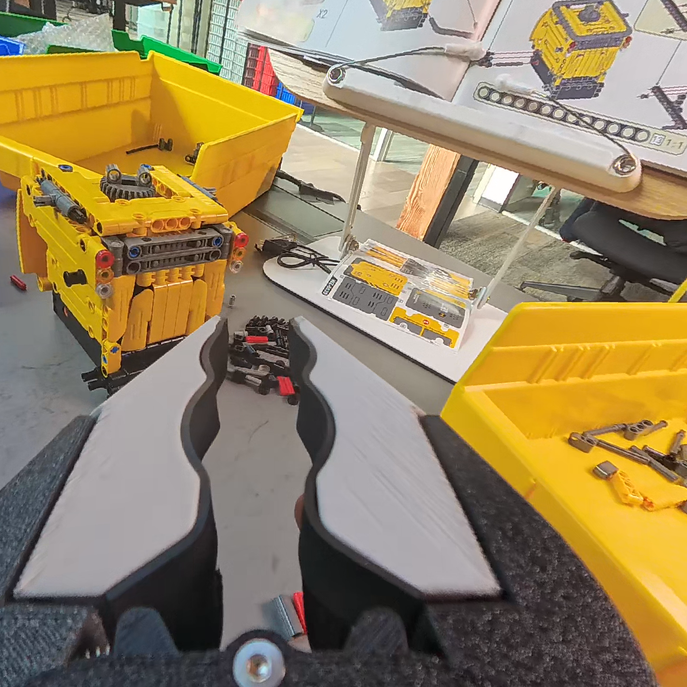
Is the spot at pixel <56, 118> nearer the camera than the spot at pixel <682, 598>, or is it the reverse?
the spot at pixel <682, 598>
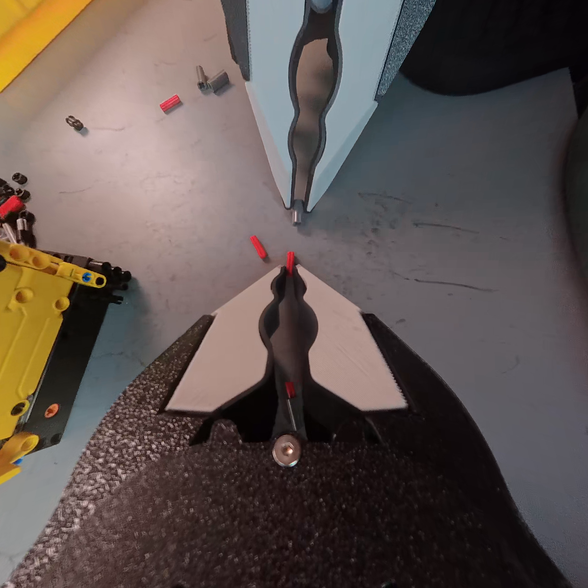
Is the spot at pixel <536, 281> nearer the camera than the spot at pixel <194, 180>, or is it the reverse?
the spot at pixel <536, 281>
